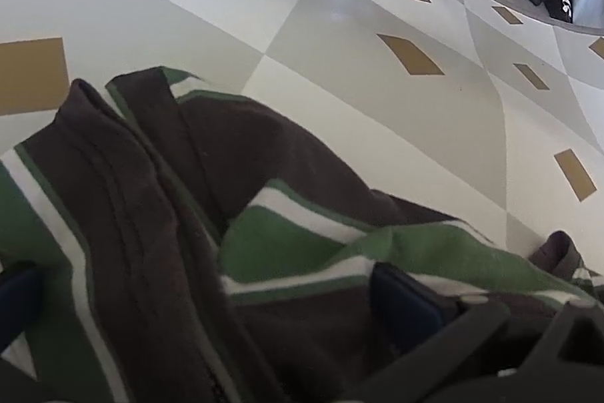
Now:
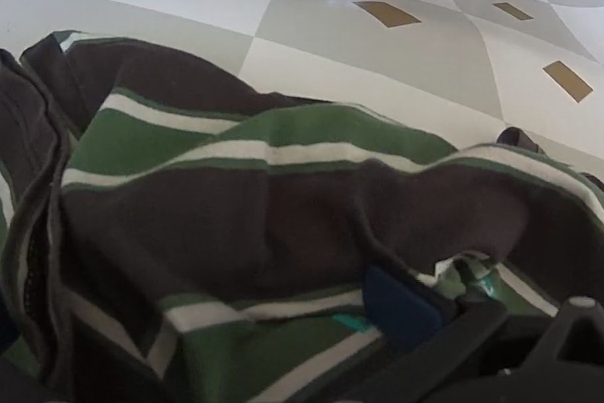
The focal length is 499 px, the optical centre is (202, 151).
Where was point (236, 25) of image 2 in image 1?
[247, 34]
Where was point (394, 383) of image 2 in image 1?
on the gripper
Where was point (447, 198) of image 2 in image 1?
hidden
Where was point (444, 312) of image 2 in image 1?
on the gripper
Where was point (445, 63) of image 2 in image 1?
[461, 130]
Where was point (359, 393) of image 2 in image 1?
on the gripper
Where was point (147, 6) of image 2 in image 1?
out of view
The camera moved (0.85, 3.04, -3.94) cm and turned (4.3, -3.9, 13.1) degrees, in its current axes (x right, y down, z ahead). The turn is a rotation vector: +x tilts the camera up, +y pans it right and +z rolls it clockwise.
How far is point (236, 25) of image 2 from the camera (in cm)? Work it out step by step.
In image 1: (247, 34)
Lens distortion: small
Without the rotation = (247, 34) rotated by (-4.3, 3.9, -13.1) degrees = (257, 61)
Shift in y = 61 - 25 = 36 px
Pixels from centre = 61 - 151 = -90 px
Depth = (focal length * move down - pixels from centre * move ahead) / shift = (499 * 3.04 - (-90) * (-3.94)) / 36 = (1516.96 - 354.6) / 36 = 1162.36 / 36 = 32.3 cm
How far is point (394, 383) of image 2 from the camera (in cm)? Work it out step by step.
In image 1: it moves with the camera, so can't triangulate
Depth ~ 6.5 cm
